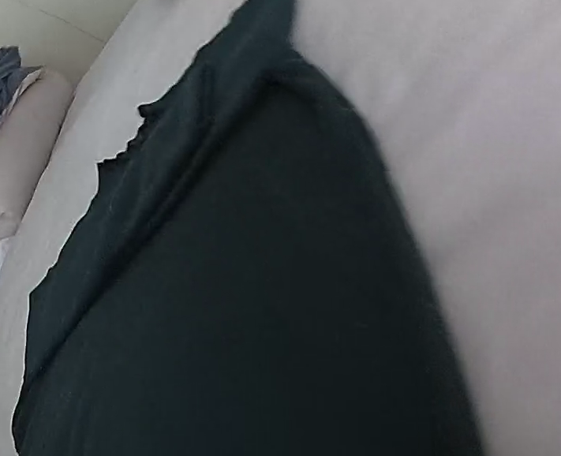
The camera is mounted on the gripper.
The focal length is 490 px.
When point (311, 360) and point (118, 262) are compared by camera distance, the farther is point (118, 262).
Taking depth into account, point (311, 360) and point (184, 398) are 88 millimetres apart.
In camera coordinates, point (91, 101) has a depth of 1109 millimetres.
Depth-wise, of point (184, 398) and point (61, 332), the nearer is point (184, 398).
